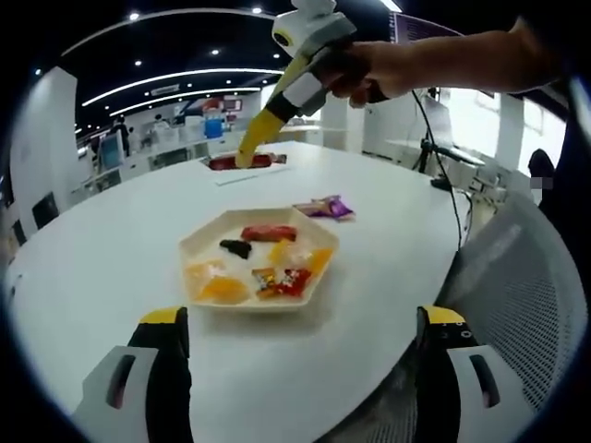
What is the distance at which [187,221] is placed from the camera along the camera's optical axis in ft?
1.16

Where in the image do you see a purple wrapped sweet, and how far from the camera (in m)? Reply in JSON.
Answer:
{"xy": [327, 208], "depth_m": 0.384}

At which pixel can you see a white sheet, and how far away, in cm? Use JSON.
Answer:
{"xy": [251, 174], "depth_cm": 61.3}

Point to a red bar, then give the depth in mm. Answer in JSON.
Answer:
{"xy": [269, 233], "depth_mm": 292}

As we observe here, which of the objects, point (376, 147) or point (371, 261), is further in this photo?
point (376, 147)

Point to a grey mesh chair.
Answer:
[527,305]

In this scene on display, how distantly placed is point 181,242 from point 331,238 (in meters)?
0.21

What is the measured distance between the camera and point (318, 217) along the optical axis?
372 mm

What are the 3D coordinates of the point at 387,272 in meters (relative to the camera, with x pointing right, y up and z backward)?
(0.118, -0.064, -0.244)

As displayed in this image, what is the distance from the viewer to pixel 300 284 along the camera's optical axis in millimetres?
209

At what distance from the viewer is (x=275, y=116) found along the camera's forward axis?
154 millimetres

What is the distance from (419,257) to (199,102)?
7079 mm

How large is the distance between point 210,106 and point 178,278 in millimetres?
6859

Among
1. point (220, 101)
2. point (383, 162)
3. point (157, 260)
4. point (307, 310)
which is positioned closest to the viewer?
point (307, 310)

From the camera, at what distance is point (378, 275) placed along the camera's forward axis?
9.49 inches

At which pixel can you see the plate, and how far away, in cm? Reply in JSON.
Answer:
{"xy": [198, 244], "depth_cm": 25.7}

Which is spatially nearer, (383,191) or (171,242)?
(171,242)

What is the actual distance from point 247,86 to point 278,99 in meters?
7.07

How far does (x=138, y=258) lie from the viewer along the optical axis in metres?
0.25

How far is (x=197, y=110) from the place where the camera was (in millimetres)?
4906

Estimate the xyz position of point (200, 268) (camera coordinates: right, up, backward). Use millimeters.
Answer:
(-118, -50, -204)

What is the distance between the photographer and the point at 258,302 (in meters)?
0.20
